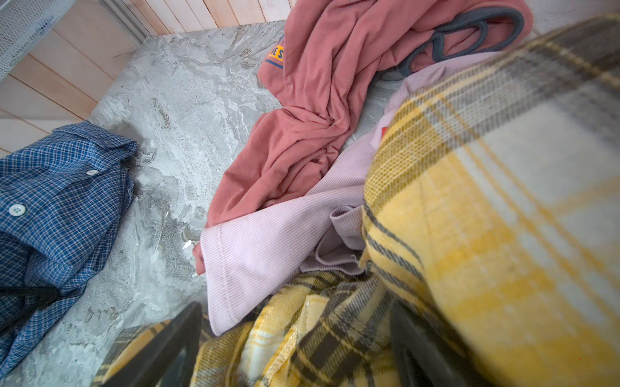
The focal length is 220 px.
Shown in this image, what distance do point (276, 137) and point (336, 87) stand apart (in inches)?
2.79

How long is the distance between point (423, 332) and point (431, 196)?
0.043 m

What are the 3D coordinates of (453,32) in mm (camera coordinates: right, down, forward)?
(152, -143, 209)

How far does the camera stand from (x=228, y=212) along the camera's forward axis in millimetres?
185

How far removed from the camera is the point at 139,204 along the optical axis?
1.041ft

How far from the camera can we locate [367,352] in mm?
96

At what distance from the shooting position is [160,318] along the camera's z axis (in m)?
0.231

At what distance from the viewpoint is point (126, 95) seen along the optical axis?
0.485 m

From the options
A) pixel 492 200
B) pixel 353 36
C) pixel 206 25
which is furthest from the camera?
pixel 206 25

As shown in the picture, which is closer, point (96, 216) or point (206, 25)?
point (96, 216)

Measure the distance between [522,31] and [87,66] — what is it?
0.802 m

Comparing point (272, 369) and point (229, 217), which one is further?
point (229, 217)

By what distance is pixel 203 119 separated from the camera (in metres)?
0.341

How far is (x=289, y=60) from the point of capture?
201 mm

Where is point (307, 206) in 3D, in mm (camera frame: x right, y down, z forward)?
(7, 11, 150)

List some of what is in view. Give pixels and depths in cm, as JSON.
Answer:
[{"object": "yellow plaid cloth", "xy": [470, 234], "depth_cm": 5.8}, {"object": "dusty-pink garment", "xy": [319, 117], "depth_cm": 21.2}]

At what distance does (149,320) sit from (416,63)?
0.384m

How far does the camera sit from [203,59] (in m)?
0.420
